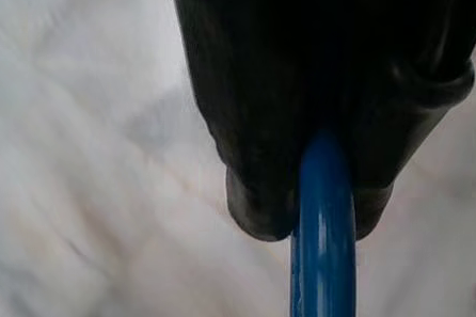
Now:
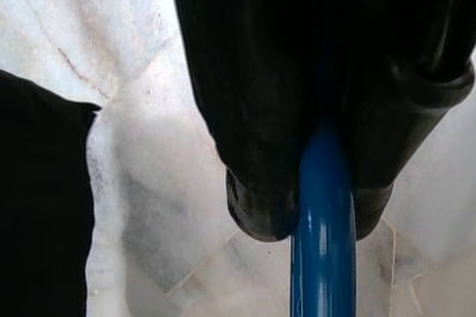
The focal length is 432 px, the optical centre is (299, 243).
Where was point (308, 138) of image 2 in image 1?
on the gripper
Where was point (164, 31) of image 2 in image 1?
out of view
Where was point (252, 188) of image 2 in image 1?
on the gripper
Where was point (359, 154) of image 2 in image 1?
on the gripper
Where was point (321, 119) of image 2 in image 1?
on the gripper
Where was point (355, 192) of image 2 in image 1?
on the gripper
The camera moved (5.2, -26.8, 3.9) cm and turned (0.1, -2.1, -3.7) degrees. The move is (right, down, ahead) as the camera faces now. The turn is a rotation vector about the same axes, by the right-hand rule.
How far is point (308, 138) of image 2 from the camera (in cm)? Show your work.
In image 1: it moves with the camera, so can't triangulate
Depth by eye: about 6.9 cm
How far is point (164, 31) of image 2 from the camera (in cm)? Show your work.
In image 1: out of view, so can't triangulate
Depth by eye: about 63.5 cm
